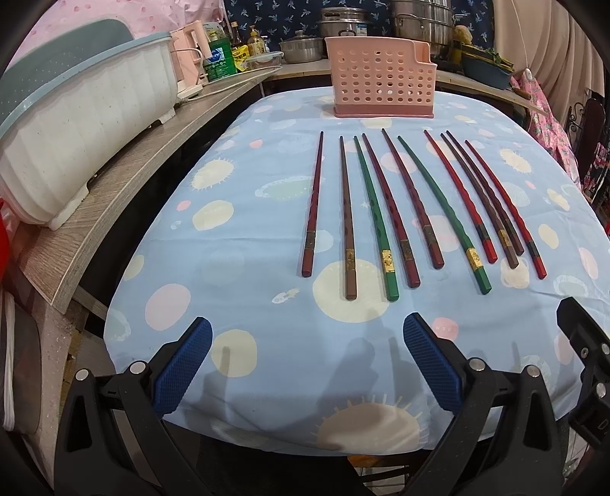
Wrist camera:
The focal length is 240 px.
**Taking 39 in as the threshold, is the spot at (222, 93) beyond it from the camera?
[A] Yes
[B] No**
B

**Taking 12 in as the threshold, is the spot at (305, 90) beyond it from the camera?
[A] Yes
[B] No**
A

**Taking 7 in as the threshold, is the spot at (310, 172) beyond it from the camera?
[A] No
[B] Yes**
B

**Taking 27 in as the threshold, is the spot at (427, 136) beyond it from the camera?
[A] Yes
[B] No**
B

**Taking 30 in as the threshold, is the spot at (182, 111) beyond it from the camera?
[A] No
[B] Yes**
A

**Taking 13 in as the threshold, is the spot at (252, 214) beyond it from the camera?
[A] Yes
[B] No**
B

